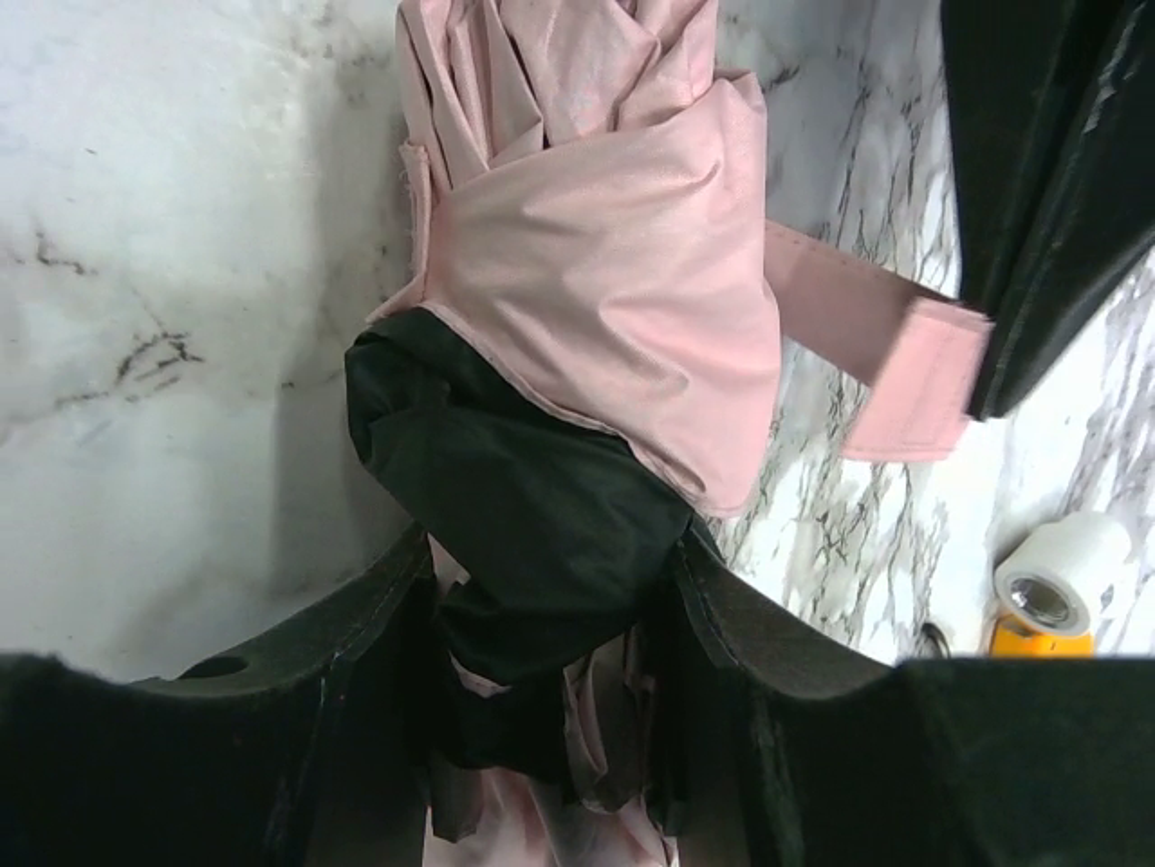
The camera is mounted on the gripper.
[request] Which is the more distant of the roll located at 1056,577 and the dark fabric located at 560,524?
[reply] I think the roll.
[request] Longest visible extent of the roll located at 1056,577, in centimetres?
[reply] My estimate is 5.4 cm.
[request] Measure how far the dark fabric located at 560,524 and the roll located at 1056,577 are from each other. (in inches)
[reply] It comes to 10.1 in.
